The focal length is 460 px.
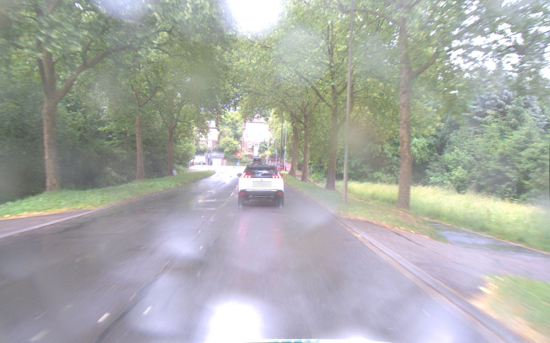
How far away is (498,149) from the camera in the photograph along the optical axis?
38.5m

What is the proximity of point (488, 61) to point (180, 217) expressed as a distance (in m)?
13.4

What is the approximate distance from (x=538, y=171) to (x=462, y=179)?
47.3ft

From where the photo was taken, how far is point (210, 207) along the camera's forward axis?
55.1 ft

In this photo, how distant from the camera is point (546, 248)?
1663 cm

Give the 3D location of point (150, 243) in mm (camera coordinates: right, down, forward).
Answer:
(-2529, 1403, 9065)

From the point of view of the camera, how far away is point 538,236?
18.3 m

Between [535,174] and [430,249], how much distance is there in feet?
85.5

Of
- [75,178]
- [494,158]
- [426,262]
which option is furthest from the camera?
[75,178]

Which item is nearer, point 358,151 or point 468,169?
point 468,169

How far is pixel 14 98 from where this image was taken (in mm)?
27254

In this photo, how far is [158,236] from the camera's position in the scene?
9.73 metres

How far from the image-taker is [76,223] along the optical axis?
11639mm

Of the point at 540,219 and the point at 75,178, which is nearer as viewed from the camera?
the point at 540,219

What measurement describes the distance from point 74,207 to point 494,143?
123ft

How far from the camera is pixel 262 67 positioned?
85.9 feet

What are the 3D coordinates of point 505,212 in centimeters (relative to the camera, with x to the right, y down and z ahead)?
(1173, 218, 2402)

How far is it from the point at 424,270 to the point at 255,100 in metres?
43.3

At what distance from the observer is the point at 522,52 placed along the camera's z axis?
610 inches

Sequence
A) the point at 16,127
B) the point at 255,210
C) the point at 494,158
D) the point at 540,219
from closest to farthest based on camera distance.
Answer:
the point at 255,210 → the point at 540,219 → the point at 16,127 → the point at 494,158

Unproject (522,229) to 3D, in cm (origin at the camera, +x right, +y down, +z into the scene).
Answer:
(1008, 242, 1922)

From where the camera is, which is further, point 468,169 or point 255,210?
point 468,169

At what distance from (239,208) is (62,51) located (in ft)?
26.3
